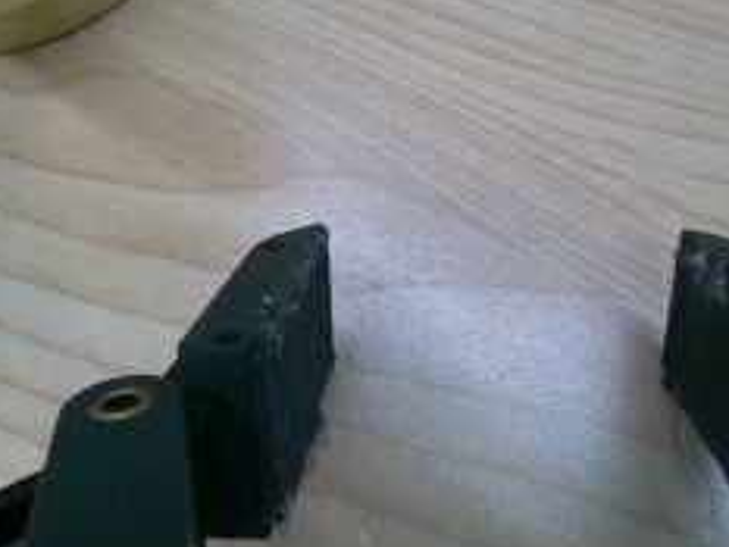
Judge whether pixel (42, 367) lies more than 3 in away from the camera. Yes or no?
Yes.
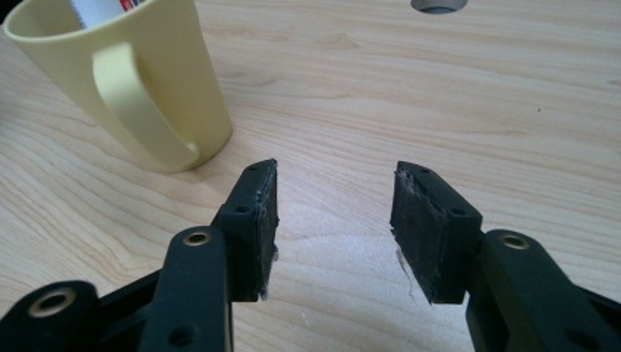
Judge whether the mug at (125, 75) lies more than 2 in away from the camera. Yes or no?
Yes.
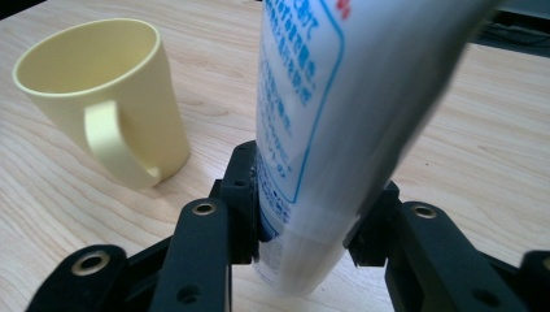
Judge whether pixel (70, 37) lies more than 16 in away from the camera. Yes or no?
No.
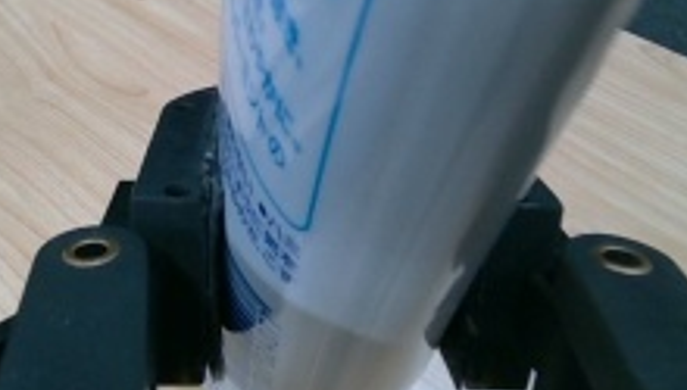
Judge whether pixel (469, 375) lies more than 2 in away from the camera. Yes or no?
Yes.
